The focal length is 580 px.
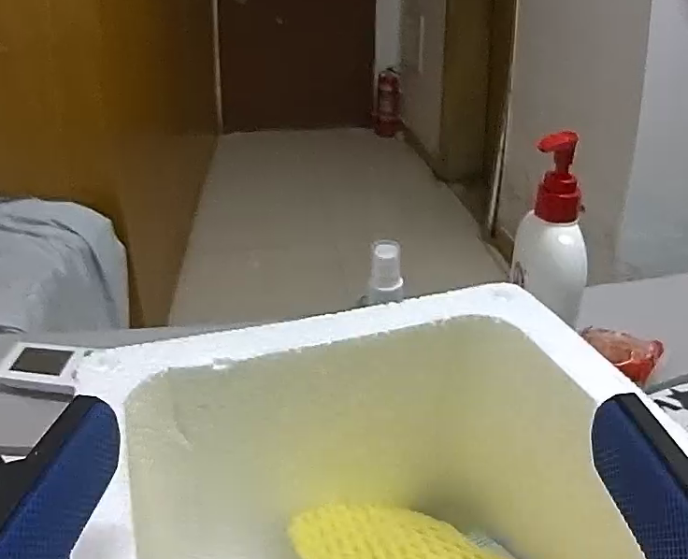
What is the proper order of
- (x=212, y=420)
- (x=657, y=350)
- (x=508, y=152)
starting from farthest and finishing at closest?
(x=508, y=152) → (x=657, y=350) → (x=212, y=420)

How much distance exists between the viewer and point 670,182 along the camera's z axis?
4.419 ft

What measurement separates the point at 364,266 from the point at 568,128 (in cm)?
92.0

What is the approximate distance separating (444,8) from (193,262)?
1.708 meters

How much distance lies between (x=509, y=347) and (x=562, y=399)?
0.032 m

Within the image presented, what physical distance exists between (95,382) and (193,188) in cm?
243.1

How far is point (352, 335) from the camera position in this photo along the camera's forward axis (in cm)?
20.8

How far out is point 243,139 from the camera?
361.2cm

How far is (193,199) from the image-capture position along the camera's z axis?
2.487m

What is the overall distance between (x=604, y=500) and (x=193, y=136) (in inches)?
103.64

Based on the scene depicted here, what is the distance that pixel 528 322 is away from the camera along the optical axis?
0.703 ft

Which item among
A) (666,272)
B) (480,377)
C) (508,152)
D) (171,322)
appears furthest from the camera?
(508,152)

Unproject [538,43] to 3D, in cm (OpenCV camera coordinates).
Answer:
(65.1, -77.7, 172.4)

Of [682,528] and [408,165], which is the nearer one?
[682,528]

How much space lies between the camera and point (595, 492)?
0.176m

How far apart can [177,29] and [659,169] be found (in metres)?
1.801

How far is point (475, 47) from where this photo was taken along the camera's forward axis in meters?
2.595

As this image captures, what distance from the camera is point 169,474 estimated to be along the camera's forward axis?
0.651ft

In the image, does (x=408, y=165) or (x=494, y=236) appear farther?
(x=408, y=165)

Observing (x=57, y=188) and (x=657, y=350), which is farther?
(x=57, y=188)

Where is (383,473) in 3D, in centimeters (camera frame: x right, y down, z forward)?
(1.7, 8.5, 24.3)

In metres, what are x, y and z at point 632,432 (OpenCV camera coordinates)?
(0.051, 0.028, 0.092)

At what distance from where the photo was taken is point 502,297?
0.758 feet
